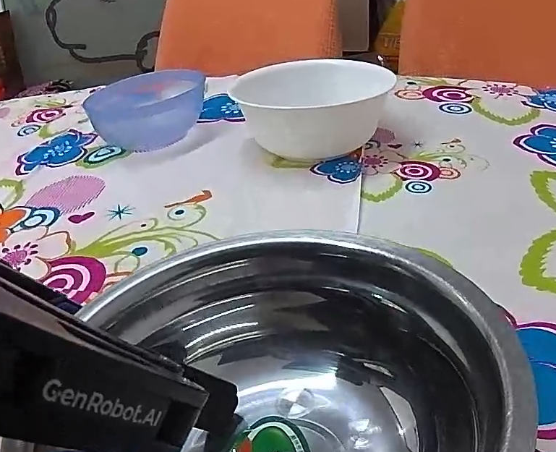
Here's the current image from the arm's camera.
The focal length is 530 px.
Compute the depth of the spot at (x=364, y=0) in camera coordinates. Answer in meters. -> About 1.138 m.
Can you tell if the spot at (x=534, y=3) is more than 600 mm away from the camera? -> yes
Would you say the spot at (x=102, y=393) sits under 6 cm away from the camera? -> no
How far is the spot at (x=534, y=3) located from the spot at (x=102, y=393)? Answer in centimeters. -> Roughly 95.7 cm.
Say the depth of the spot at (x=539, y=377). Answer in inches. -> I'd say 7.3 in.
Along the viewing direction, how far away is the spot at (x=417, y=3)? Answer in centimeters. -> Around 85.8 cm.
